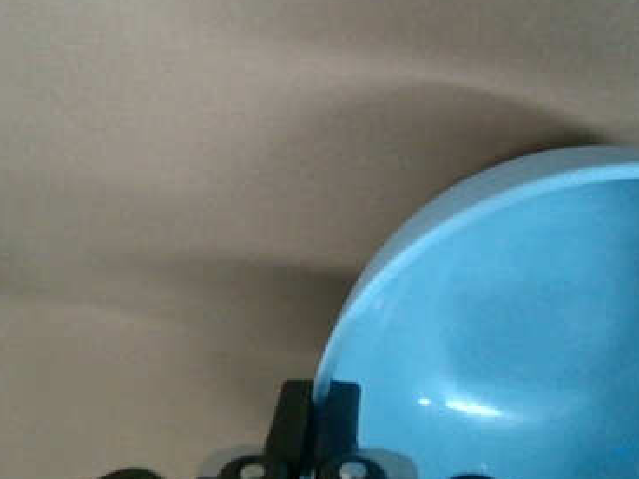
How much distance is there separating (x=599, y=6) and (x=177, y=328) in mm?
154

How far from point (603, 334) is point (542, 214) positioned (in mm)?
46

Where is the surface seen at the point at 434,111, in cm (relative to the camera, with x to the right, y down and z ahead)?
(3.1, -3.4, 17.6)

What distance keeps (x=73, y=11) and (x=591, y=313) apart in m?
0.17

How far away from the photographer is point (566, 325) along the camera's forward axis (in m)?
0.20

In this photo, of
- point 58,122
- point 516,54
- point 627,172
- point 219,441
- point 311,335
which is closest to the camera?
point 627,172

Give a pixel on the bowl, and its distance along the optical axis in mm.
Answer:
(617, 358), 201 mm

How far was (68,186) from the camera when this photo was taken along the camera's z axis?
0.20 m

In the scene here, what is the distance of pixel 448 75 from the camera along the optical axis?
0.560 ft

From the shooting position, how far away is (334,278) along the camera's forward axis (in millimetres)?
203

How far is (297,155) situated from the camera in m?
0.19

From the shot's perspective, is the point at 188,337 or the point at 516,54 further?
the point at 188,337

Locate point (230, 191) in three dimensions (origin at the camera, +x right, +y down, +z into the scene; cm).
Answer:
(-2.5, -1.4, 19.3)

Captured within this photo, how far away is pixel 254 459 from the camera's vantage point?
125 millimetres

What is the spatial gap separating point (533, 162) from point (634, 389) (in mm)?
92

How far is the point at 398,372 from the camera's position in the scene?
7.89 inches

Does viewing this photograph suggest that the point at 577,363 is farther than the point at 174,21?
Yes

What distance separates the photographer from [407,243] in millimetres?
141
